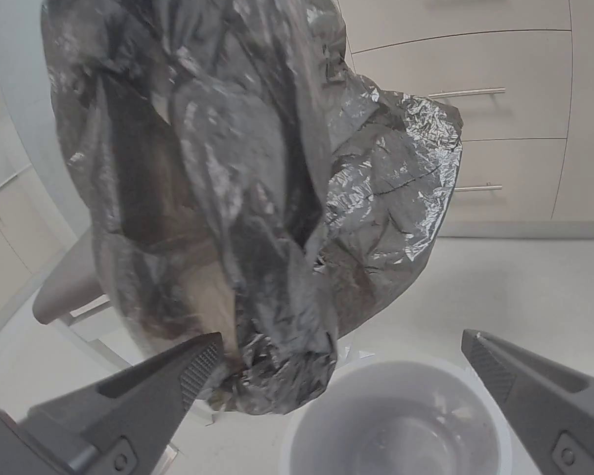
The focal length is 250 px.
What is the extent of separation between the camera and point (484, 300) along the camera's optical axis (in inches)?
19.75

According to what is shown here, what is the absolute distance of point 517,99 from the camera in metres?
0.33

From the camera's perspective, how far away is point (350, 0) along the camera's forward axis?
1.199ft

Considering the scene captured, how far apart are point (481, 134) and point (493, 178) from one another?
115 millimetres

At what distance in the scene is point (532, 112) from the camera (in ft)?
1.09

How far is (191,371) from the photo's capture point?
0.255 ft

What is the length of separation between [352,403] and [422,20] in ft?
2.14

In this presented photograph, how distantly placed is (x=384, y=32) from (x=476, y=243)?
61.7 cm

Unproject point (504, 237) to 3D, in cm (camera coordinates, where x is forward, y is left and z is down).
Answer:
(59.8, -60.6, 1.3)

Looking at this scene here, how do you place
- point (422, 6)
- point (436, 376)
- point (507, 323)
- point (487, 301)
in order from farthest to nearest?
point (487, 301) > point (507, 323) > point (422, 6) > point (436, 376)

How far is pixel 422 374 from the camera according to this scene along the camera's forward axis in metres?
0.27

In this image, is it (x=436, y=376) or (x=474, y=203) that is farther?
(x=474, y=203)

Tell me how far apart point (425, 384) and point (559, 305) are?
44.8 cm

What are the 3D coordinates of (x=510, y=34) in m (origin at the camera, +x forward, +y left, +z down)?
(0.265, -0.372, -0.359)

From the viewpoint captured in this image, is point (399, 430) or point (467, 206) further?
point (467, 206)

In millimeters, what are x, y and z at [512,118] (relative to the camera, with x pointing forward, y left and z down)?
(361, -430, -234)

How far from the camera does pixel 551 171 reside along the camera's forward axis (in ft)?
1.24

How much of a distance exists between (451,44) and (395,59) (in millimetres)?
115

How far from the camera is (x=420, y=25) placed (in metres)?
0.34

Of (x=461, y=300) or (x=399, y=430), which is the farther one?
(x=461, y=300)

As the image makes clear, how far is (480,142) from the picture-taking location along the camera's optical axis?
430 mm

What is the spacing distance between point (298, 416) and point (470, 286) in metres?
0.53

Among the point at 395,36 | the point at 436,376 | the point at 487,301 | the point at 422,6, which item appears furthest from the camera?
the point at 487,301
